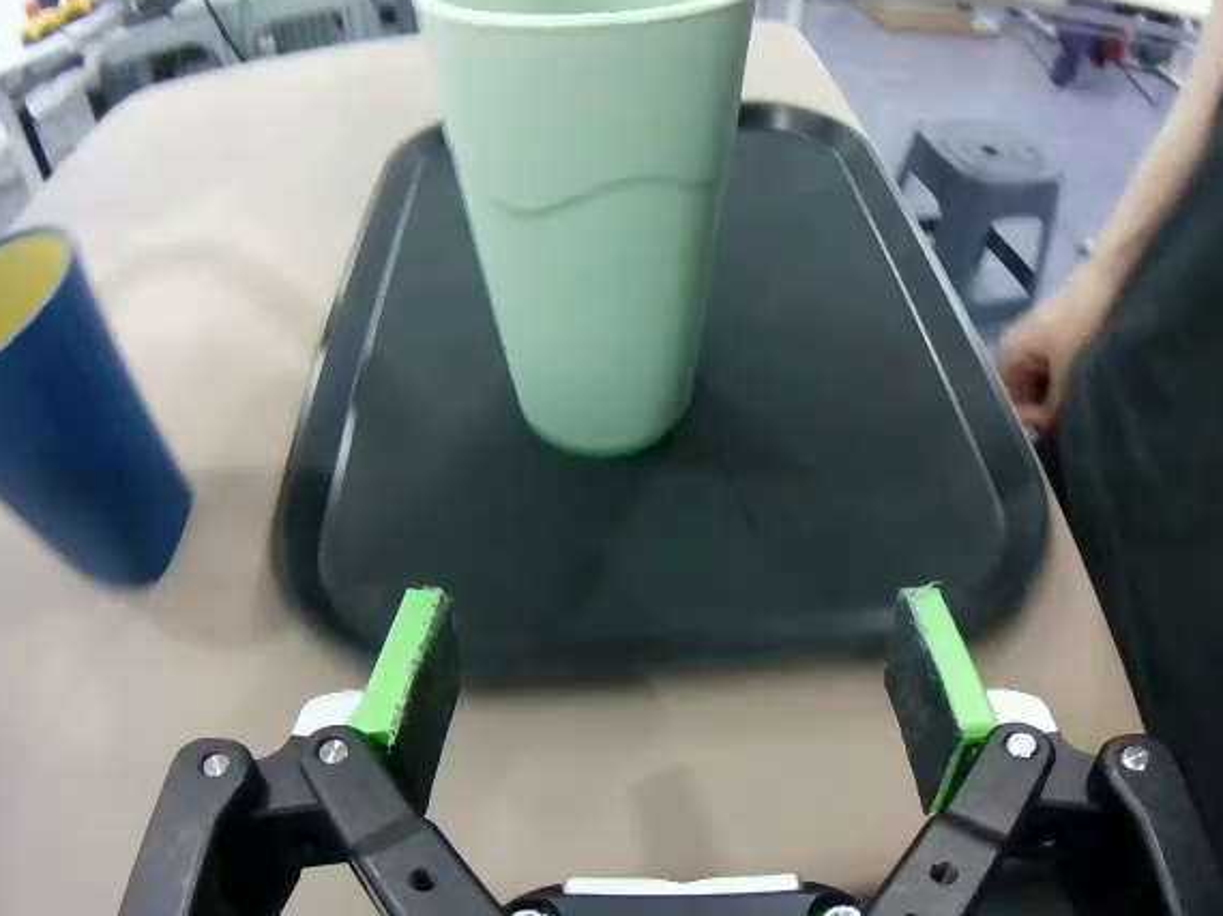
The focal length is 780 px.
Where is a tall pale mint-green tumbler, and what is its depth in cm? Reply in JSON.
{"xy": [588, 183], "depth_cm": 18.2}
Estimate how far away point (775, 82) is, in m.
0.493
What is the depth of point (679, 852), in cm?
19.0
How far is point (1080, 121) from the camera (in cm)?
247.4
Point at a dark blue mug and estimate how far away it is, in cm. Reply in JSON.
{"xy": [67, 434], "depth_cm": 17.8}
